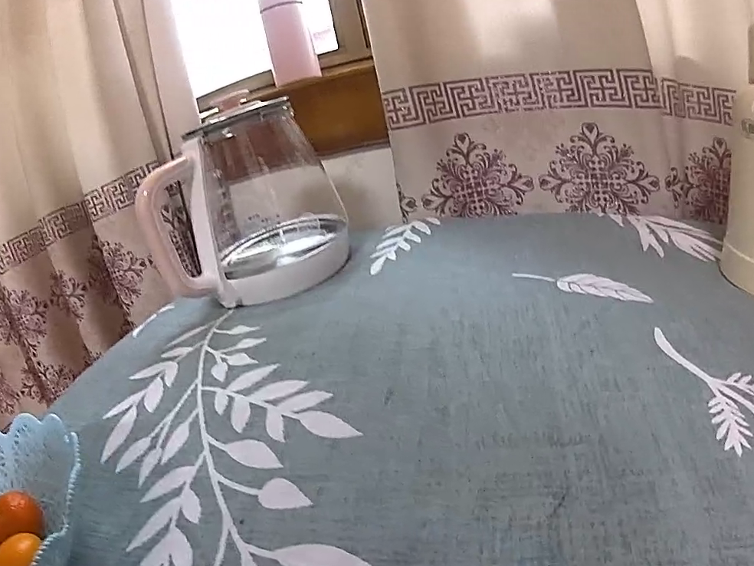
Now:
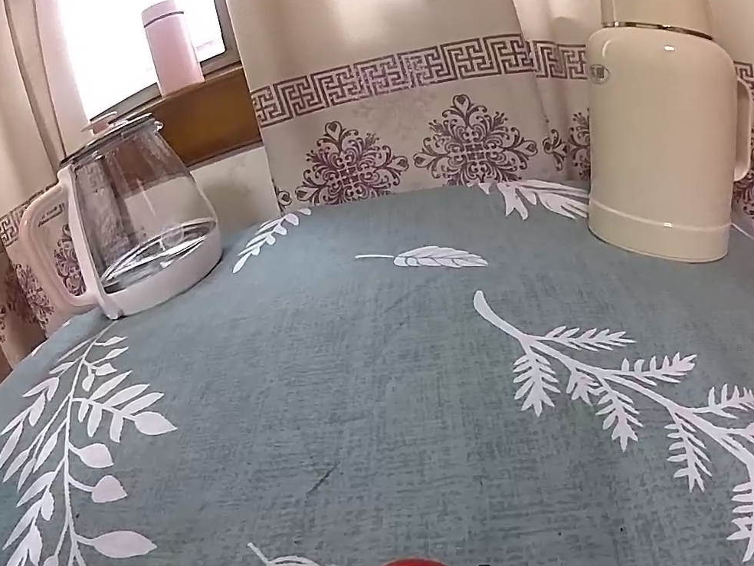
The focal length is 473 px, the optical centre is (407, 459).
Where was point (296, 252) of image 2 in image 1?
[440, 262]
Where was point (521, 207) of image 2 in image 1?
[655, 244]
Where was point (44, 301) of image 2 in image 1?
[131, 282]
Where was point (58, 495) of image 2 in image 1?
[206, 495]
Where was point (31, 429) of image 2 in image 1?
[149, 416]
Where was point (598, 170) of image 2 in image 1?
[736, 219]
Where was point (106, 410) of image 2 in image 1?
[255, 404]
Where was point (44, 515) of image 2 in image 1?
[189, 517]
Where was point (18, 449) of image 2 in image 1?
[133, 437]
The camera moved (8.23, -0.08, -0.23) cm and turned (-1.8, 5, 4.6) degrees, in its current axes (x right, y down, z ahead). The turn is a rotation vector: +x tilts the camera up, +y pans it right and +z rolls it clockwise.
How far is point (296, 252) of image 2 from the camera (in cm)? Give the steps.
In image 1: (440, 262)
Lens distortion: too large to triangulate
Estimated depth ≈ 39.1 cm
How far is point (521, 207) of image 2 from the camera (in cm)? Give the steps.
In image 1: (655, 244)
Lens distortion: too large to triangulate
Estimated depth ≈ 39.3 cm
